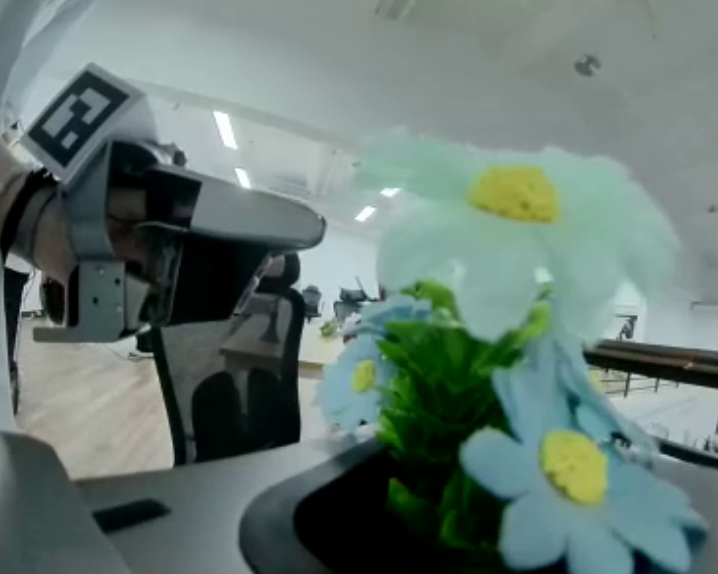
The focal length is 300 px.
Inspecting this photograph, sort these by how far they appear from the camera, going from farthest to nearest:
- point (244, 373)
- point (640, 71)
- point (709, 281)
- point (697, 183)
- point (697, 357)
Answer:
point (709, 281), point (697, 183), point (640, 71), point (244, 373), point (697, 357)

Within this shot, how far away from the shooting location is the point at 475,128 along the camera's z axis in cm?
225.4

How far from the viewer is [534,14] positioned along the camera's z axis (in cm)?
156.2

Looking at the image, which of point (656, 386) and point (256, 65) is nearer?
point (256, 65)

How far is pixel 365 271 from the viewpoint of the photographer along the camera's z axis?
761.3cm

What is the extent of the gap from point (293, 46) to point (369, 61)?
0.621m

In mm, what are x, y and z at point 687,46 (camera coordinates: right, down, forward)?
(2478, -2043, 975)

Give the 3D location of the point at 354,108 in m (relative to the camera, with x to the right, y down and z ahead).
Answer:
(-0.099, -1.370, 2.126)

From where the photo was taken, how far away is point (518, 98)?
7.370ft

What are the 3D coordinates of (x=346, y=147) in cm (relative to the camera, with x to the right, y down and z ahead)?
(-14.0, -110.0, 227.7)

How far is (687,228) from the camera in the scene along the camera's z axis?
3100mm

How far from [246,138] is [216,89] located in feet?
12.335

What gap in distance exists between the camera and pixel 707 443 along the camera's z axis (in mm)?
3358

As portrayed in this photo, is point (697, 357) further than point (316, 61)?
No

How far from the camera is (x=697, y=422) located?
3.735 metres

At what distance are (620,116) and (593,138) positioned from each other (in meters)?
0.407

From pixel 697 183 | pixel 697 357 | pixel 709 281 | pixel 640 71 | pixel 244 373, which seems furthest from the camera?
pixel 709 281

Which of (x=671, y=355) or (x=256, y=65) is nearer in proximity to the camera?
(x=671, y=355)

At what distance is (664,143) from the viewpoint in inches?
79.60

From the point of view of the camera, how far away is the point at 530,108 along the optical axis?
89.60 inches

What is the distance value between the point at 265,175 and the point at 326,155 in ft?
7.398

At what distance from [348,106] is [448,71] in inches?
38.10

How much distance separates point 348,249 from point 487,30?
5.954 metres
